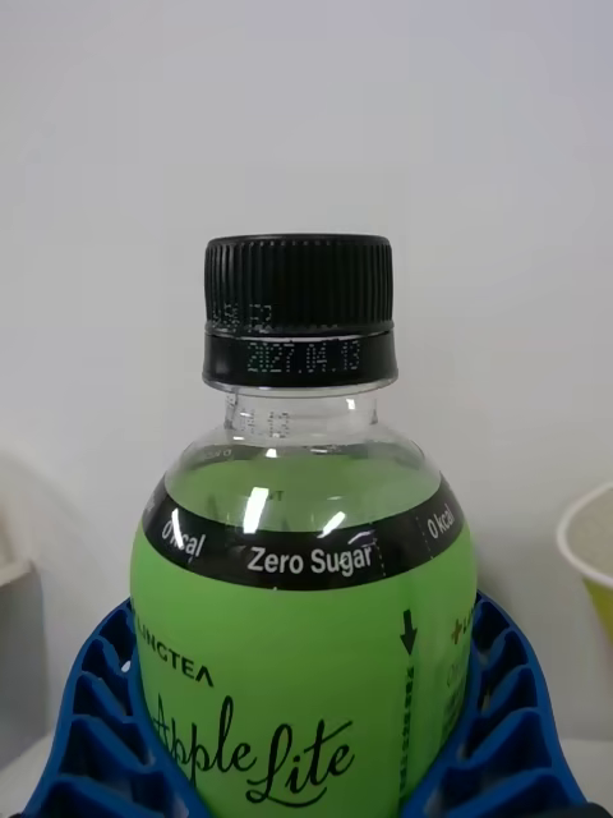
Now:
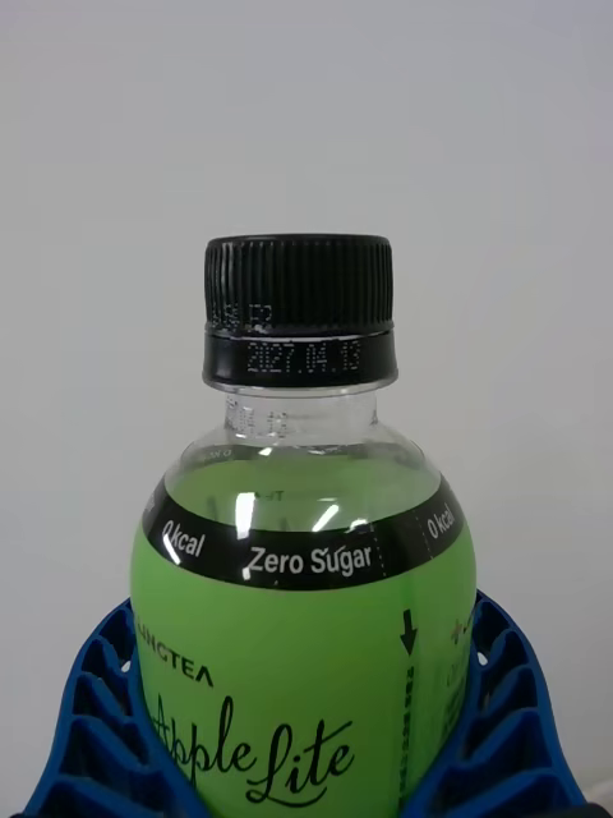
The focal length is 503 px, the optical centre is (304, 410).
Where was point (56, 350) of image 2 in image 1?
[234, 143]
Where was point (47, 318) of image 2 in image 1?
[229, 114]
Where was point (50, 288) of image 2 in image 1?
[235, 85]
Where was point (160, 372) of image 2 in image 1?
[328, 157]
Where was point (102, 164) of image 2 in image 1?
out of view
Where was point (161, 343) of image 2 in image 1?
[333, 131]
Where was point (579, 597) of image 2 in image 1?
out of view
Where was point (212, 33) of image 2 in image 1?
out of view
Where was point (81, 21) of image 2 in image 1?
out of view
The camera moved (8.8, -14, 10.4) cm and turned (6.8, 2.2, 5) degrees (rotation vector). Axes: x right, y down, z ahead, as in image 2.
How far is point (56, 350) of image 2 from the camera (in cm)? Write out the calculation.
Match in image 1: (234, 143)
Lens distortion: small
Corrected for the turn = (234, 143) rotated by (-6.8, -2.2, -5) degrees = (199, 221)
Disparity in x = 199 − 56 = 143 px
Pixels from centre = 199 − 304 = -105 px
Depth = (focal length × move right − pixels from centre × move ahead) ÷ disparity = (503 × 8.8 − (-105) × 10.4) ÷ 143 = (4426.4 − (-1092)) ÷ 143 = 5518.4 ÷ 143 = 38.6 cm
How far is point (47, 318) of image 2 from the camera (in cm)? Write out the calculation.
Match in image 1: (229, 114)
Lens distortion: small
Corrected for the turn = (229, 114) rotated by (-6.8, -2.2, -5) degrees = (192, 196)
Disparity in x = 192 − 47 = 145 px
Pixels from centre = 192 − 304 = -112 px
Depth = (focal length × move right − pixels from centre × move ahead) ÷ disparity = (503 × 8.8 − (-112) × 10.4) ÷ 145 = (4426.4 − (-1164.8)) ÷ 145 = 5591.2 ÷ 145 = 38.6 cm
